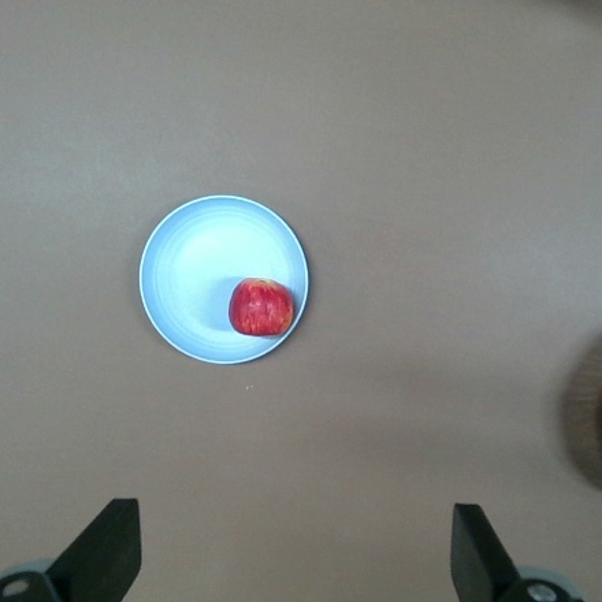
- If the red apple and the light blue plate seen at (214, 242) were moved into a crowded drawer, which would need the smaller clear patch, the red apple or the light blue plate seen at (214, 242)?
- The red apple
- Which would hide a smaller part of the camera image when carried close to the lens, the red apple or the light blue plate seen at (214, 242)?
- The red apple
